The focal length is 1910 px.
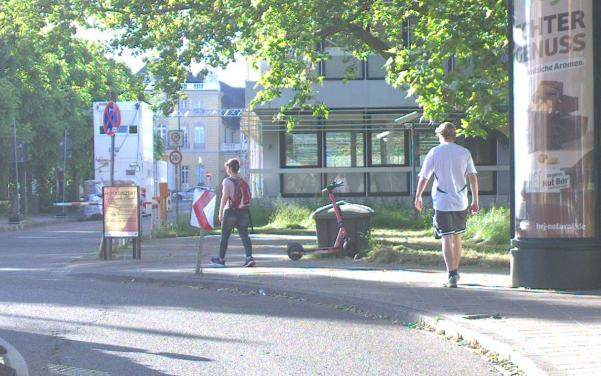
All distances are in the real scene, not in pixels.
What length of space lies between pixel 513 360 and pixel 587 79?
22.6 ft

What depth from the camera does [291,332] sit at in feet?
58.2

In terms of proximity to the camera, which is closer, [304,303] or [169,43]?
[304,303]

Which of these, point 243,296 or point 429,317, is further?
point 243,296

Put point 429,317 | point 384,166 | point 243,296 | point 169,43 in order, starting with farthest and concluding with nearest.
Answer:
point 384,166 → point 169,43 → point 243,296 → point 429,317

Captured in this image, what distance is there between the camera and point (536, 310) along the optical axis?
18.3m

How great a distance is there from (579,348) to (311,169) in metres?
46.6

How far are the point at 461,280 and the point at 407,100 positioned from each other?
38391 millimetres

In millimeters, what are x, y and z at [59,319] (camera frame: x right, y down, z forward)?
(-2456, 1336, 19569)

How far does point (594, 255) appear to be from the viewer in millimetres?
21083

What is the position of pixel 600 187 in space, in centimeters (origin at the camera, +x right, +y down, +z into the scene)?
(334, -1, 2114)

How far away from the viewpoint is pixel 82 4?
43209mm

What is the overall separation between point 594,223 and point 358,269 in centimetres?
478

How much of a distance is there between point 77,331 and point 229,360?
3444 mm

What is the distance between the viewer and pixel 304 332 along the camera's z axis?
17.7 meters

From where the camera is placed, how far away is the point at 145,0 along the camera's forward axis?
4098 cm

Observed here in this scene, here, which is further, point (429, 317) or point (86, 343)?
point (429, 317)

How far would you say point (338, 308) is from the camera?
2049 centimetres

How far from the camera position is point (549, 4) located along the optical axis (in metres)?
21.4

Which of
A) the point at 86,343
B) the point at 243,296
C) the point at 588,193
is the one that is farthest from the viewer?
the point at 243,296

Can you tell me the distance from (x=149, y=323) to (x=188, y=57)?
100 ft

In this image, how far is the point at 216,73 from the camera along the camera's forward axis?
47.5 meters

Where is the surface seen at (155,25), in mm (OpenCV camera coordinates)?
(-3699, -4128, 48964)
